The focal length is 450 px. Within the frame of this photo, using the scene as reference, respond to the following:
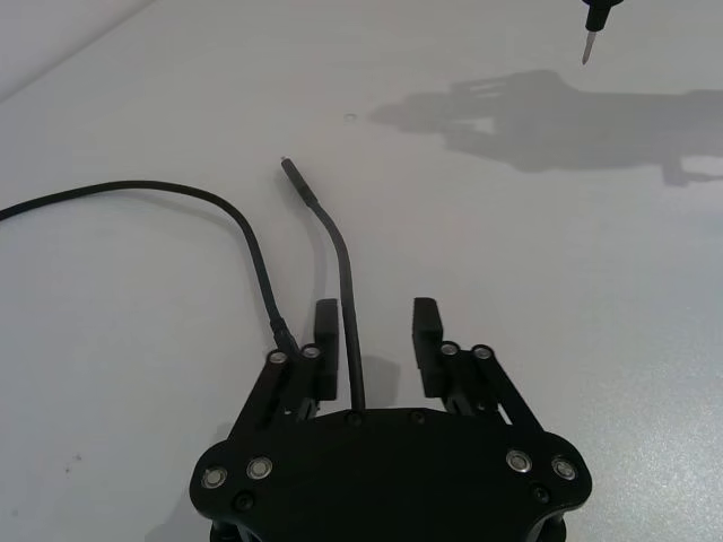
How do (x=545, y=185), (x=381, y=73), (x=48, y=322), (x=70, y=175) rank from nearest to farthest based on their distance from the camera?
(x=48, y=322) < (x=545, y=185) < (x=70, y=175) < (x=381, y=73)

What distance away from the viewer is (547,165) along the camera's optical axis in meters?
0.246

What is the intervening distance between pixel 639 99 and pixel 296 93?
22.2 cm

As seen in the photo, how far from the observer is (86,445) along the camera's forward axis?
6.83 inches

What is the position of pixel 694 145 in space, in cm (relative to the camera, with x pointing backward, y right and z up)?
(-24.5, 18.6, 7.1)

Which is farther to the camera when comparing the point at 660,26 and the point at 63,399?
the point at 660,26

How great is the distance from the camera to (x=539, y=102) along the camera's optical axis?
0.280 m

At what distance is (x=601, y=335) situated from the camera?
0.185 meters

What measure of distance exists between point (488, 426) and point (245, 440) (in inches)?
2.32

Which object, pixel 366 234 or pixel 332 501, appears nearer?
pixel 332 501

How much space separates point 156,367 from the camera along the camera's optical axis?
0.632ft

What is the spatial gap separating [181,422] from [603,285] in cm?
19.1

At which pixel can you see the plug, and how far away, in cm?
(292, 172), 25.0 cm

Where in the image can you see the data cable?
[348, 306]

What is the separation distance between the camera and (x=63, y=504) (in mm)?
160

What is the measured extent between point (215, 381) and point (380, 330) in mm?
73

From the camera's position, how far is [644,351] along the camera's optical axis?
7.07 inches

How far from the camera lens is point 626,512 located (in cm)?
14.8

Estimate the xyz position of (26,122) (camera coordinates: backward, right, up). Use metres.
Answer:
(-0.313, -0.238, 0.107)
